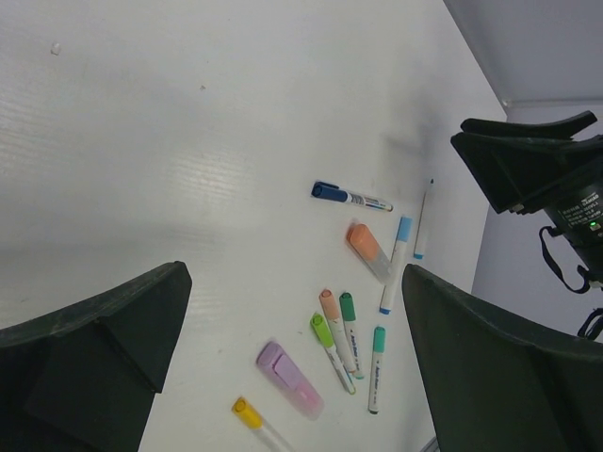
### Distance from camera: which is greater, the pens at <350, 325> or the spot at pixel <155, 132>?
[A] the spot at pixel <155, 132>
[B] the pens at <350, 325>
B

### Please report the distance between the lens and the green cap at <320, 330>.
[A] 7.4 in
[B] 13.5 in
B

### Can you measure the green cap at <320, 330> to the spot at pixel <264, 208>?
[A] 11.2 in
[B] 2.6 in
[C] 5.4 in
C

### Estimate how far from the lens the spot at pixel <16, 33> is.
[A] 5.8 in
[B] 9.5 in
A

### what depth is the spot at pixel <454, 318> at
[A] 3.8 in
[B] 1.8 in
[C] 8.2 in
[D] 0.8 in
A

